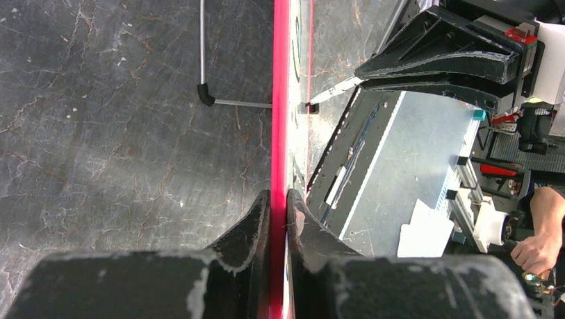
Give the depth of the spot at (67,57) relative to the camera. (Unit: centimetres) around 24.0 centimetres
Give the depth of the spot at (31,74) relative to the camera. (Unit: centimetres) around 22.7 centimetres
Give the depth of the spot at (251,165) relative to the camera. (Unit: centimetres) around 37.4 centimetres
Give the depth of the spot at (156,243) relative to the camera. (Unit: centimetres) around 30.5 centimetres
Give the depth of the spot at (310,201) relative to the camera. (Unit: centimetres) around 45.7 centimetres
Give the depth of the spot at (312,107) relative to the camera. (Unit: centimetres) around 42.7 centimetres
